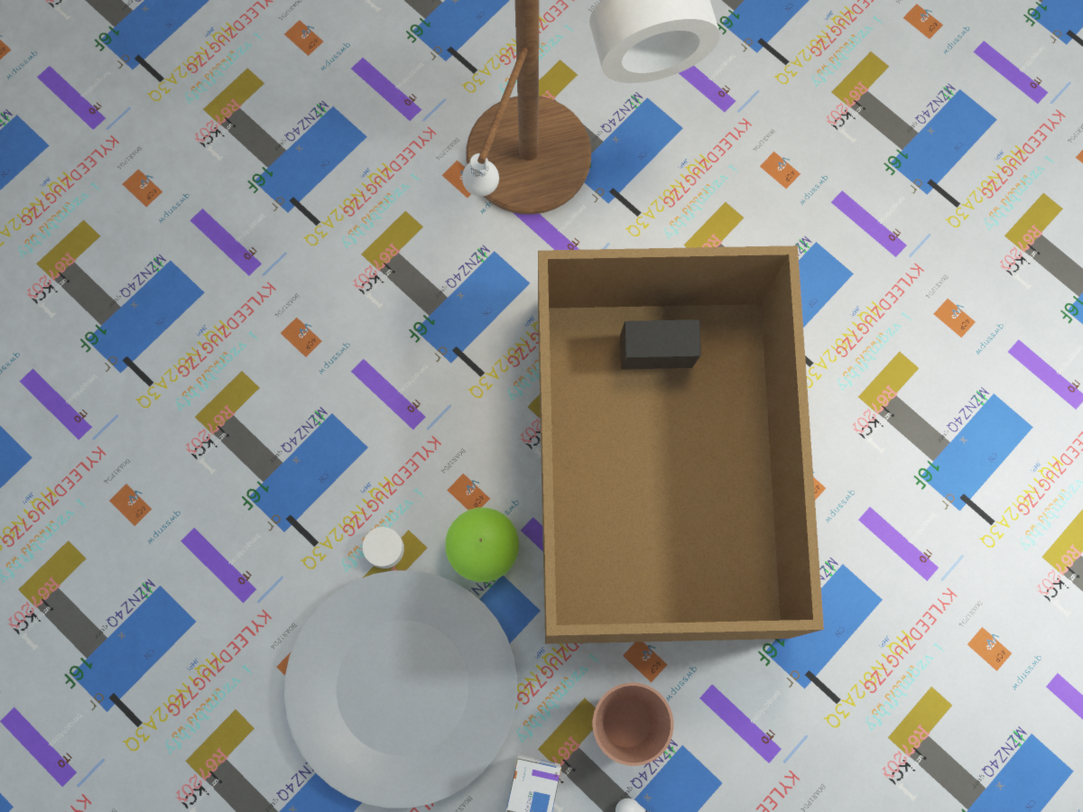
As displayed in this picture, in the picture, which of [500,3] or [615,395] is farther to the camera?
[500,3]

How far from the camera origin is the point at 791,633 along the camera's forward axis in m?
1.300

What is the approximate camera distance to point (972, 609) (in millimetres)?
1410

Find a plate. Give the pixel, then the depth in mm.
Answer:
(401,688), 1384 mm

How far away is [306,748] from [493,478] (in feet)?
1.122

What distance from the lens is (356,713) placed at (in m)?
1.378

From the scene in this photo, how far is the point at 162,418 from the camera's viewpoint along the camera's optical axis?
145.1 centimetres

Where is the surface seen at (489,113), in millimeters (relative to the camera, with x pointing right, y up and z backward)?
(-60, 337, -1519)

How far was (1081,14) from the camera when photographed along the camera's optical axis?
1566 millimetres

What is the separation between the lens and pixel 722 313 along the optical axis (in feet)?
4.850

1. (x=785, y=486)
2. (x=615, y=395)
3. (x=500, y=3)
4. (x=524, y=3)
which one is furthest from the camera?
(x=500, y=3)

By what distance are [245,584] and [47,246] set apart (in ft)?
1.483

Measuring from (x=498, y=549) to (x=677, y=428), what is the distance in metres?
0.248

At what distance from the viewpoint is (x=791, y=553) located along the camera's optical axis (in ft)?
4.389

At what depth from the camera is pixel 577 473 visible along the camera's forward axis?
1.437m

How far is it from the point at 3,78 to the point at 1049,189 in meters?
1.220

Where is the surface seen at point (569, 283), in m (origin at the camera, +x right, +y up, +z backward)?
(0.029, 0.129, -1.394)
